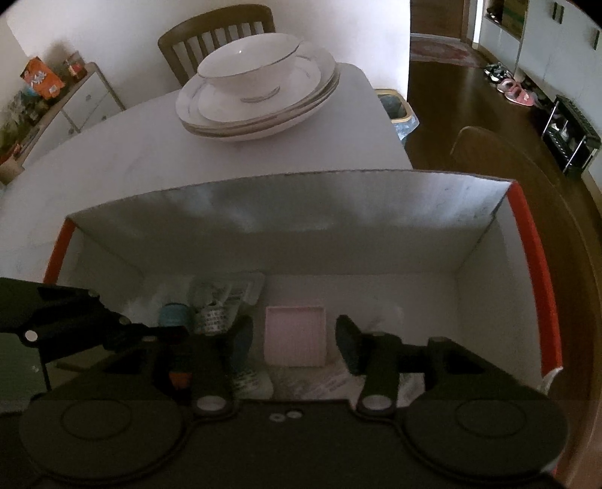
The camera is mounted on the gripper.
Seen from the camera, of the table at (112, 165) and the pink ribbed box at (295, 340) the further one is the table.
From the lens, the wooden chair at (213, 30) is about 72 centimetres away.
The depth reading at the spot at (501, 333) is 11 centimetres.
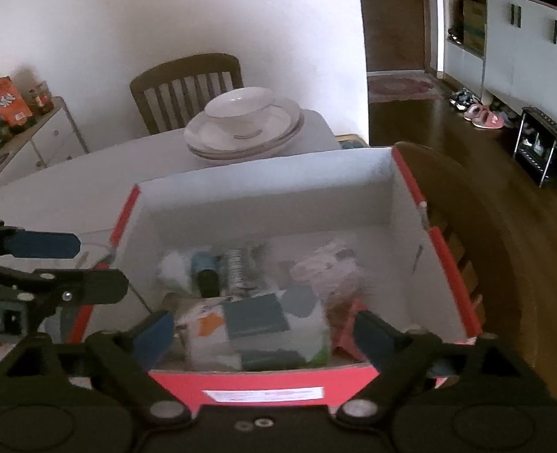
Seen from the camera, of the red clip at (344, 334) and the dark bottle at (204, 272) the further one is the dark bottle.
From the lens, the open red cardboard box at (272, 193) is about 35 centimetres away.
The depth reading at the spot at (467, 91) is 208 centimetres.
